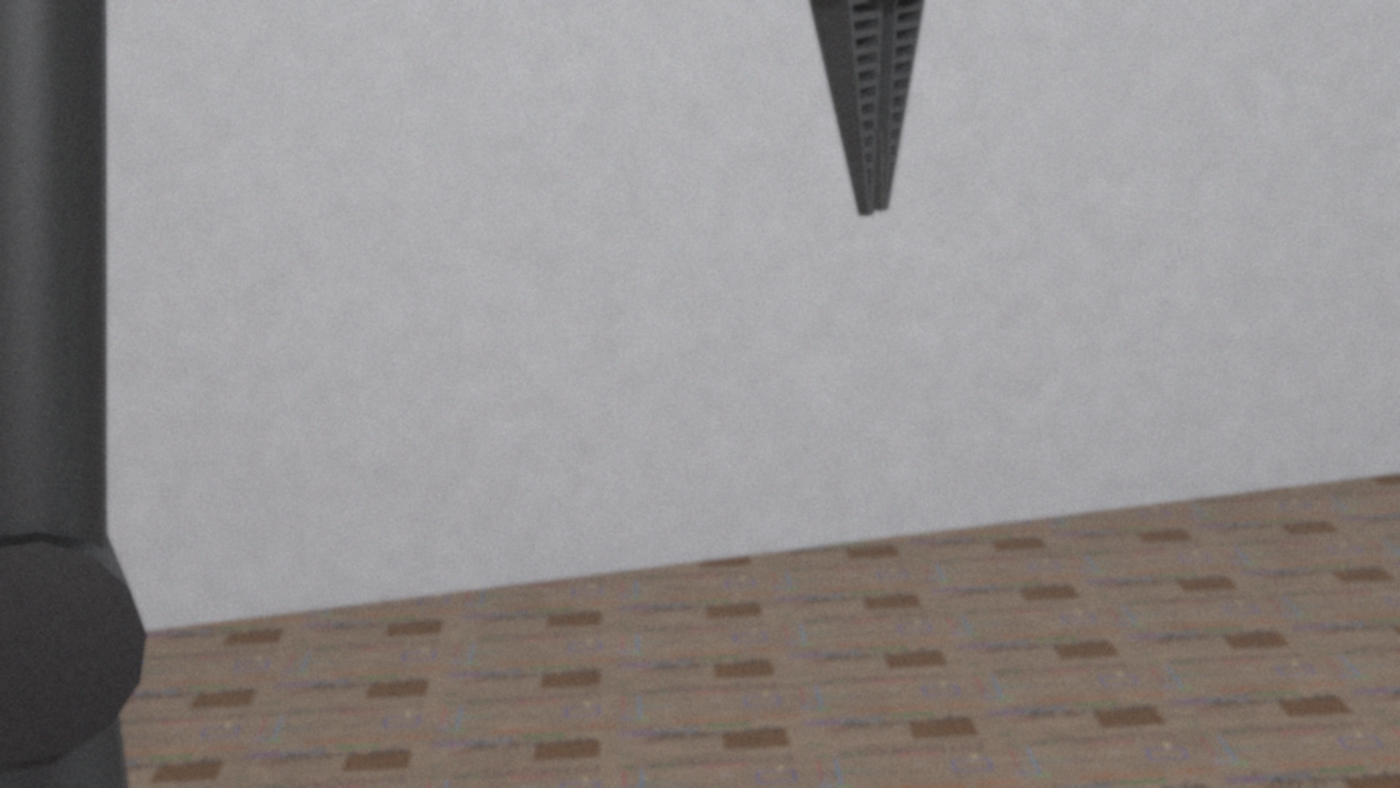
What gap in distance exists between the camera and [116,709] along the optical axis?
27.65 inches

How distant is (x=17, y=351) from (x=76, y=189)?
5.8 centimetres

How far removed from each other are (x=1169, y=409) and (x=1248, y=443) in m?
0.194

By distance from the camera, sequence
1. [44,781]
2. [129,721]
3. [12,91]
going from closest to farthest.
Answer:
[12,91], [44,781], [129,721]

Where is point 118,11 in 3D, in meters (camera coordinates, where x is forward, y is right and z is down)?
(3.229, -0.940, -0.618)

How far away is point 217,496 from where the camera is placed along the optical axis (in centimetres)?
344.3

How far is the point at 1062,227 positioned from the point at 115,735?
3.166 m

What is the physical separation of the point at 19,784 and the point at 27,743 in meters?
0.025

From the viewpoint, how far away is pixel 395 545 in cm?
354.3

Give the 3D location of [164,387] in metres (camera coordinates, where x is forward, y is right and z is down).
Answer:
(3.379, -0.906, -0.011)

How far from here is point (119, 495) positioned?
340.0cm

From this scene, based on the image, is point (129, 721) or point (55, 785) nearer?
point (55, 785)

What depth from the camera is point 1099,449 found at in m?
3.862

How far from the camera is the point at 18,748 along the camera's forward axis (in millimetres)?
692

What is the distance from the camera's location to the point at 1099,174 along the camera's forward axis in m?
3.735

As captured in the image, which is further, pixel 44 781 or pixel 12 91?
pixel 44 781

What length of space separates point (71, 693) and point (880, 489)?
3118 millimetres

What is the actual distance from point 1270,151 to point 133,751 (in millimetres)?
2333

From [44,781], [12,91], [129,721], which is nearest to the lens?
[12,91]

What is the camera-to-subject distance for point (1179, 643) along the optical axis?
319.1 cm

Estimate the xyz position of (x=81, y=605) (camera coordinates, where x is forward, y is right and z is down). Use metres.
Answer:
(0.690, -0.214, 0.073)

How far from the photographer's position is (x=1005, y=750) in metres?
2.822
